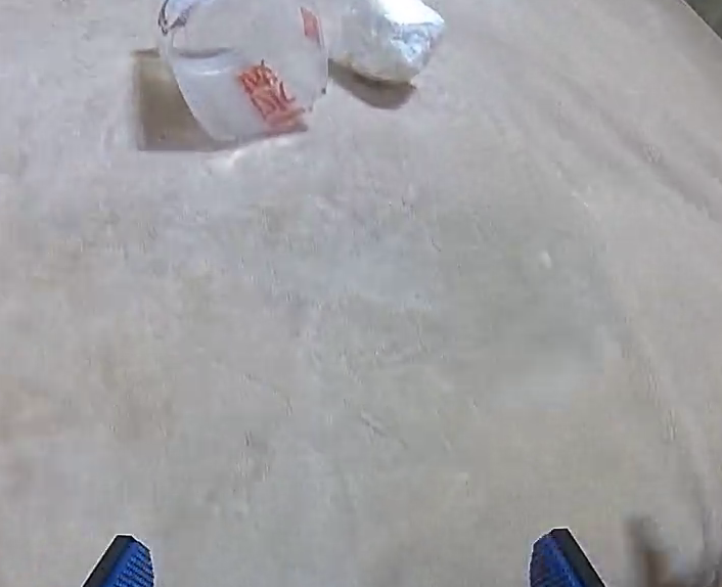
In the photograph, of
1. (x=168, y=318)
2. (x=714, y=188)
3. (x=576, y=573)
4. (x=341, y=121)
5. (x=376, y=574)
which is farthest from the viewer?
(x=714, y=188)

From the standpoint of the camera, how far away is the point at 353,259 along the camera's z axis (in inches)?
10.34

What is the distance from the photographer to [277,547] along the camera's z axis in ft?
0.635

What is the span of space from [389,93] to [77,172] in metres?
0.163

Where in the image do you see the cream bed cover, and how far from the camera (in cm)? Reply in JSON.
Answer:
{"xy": [35, 339], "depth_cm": 19.6}

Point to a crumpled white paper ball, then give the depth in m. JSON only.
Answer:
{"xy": [390, 30], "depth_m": 0.288}

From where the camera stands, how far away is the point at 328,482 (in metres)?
0.212

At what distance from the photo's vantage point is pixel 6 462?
0.560 feet

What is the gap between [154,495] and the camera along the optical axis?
18.6 centimetres

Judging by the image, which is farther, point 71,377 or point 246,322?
point 246,322

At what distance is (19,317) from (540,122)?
1.068ft

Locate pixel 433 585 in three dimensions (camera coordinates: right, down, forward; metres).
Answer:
(0.026, 0.103, 0.207)

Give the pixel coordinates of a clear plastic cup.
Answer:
(241, 65)

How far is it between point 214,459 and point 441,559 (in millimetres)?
89

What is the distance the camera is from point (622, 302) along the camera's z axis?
328 mm

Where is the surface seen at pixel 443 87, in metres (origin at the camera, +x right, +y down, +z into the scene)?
(0.046, -0.117, 0.343)

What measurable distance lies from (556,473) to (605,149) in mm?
264

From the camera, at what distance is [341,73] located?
0.321 meters

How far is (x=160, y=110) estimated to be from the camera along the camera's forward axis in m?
0.270

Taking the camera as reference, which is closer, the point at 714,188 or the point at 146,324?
the point at 146,324
